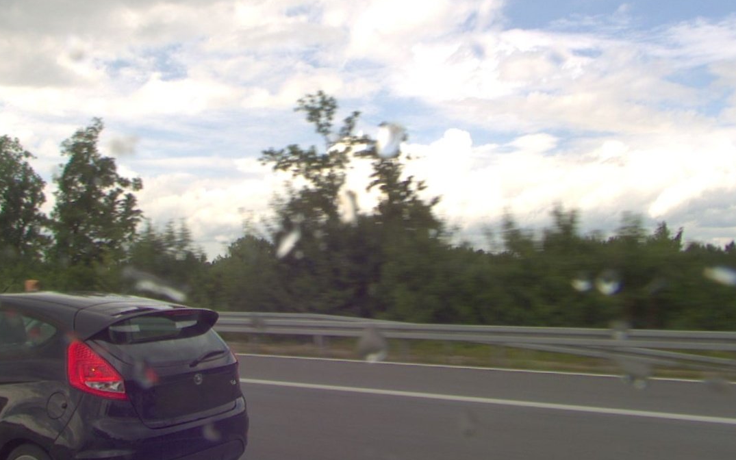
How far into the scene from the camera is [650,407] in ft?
28.0

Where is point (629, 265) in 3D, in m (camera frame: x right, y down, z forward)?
(7.02, 0.98, 19.24)

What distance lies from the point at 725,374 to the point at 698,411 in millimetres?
4575

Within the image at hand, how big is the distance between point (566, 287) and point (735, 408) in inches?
368

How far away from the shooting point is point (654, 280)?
1964 cm

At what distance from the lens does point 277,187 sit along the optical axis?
2181 cm

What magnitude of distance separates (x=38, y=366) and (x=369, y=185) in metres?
24.9

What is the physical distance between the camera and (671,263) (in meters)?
18.8

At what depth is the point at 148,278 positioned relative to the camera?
24.9 metres

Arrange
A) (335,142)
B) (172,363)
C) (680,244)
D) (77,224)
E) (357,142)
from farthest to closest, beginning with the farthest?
1. (77,224)
2. (335,142)
3. (357,142)
4. (680,244)
5. (172,363)

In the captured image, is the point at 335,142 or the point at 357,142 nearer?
the point at 357,142

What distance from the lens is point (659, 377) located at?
1263cm

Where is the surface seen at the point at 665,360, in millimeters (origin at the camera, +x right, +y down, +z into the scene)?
(6444, 2779, 15469)

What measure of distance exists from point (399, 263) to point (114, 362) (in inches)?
671

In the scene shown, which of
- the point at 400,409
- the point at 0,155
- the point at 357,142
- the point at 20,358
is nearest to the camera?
the point at 20,358

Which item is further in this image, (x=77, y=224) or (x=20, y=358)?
(x=77, y=224)

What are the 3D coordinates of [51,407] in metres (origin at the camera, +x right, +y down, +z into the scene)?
(-1.80, 0.97, 3.57)

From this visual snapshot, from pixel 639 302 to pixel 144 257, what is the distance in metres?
16.6

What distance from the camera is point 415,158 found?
103ft

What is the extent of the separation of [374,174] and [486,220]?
9213mm

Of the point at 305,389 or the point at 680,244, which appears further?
the point at 680,244

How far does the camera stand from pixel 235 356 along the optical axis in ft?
11.0

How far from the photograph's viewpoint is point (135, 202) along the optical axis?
136 feet
